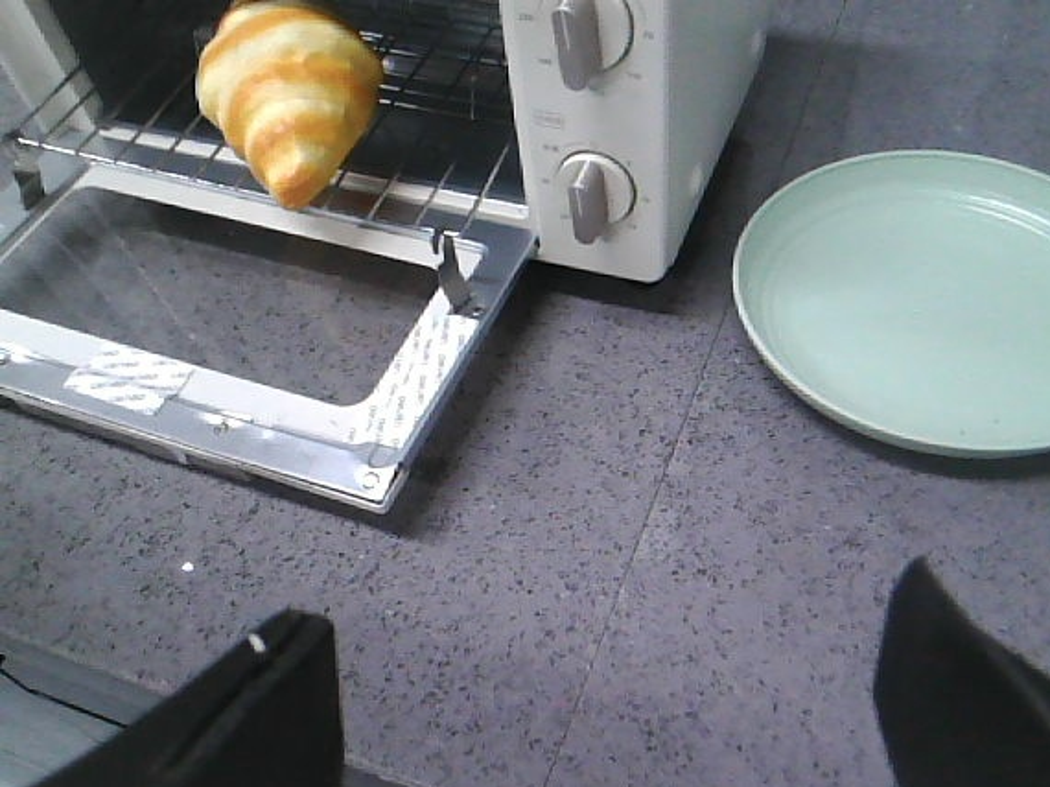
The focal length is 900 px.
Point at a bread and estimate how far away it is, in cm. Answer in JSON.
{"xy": [288, 78], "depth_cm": 39.4}
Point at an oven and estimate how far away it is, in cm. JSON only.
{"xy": [549, 129], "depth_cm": 38.1}
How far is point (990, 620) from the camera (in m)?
0.349
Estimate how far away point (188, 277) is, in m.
0.491
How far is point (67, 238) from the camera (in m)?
0.501
